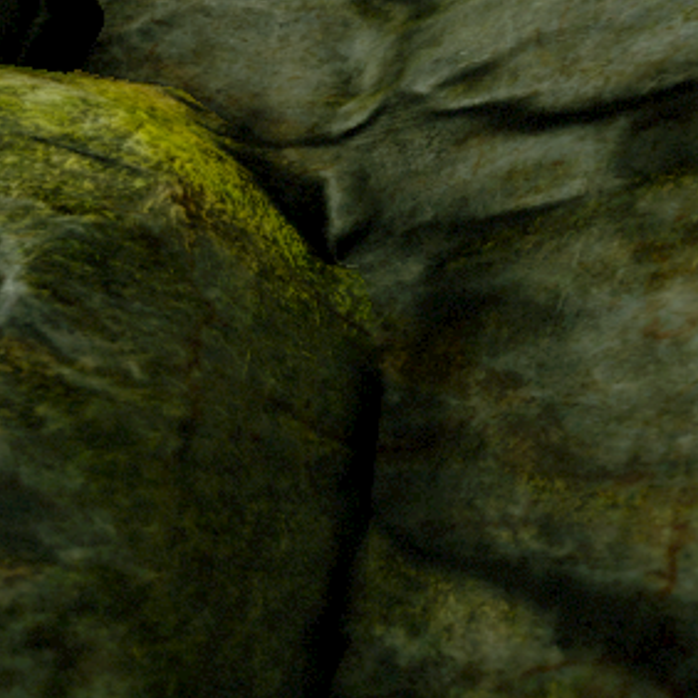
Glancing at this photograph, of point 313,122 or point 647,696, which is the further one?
point 313,122

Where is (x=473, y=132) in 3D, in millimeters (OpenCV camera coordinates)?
(184, -329, 1295)

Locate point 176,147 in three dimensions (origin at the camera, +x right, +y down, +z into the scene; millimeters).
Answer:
(-272, -307, 1232)

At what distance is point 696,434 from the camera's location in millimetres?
846

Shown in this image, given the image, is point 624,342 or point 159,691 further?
point 624,342

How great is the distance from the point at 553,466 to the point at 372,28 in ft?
3.48

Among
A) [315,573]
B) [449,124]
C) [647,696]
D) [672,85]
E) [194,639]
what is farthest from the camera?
[449,124]

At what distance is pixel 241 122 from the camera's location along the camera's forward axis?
160cm

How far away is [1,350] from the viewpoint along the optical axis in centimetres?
80

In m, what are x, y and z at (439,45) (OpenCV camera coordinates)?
(0.15, -0.52, 1.47)

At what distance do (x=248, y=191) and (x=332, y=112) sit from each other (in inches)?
13.8

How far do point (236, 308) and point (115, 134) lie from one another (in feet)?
1.22

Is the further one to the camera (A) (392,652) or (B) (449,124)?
(B) (449,124)

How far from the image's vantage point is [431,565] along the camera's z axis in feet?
3.16

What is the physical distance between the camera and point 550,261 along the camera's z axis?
3.66 ft

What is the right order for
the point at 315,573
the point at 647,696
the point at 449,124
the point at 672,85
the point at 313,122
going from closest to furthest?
the point at 647,696 → the point at 315,573 → the point at 672,85 → the point at 449,124 → the point at 313,122

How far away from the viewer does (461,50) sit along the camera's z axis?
1415 mm

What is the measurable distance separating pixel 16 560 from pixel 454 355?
27.0 inches

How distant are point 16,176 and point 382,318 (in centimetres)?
57

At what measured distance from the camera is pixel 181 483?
0.83 metres

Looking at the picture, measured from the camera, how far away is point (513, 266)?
3.82 ft

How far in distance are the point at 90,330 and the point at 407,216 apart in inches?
25.7

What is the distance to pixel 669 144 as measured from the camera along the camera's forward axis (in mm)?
1052
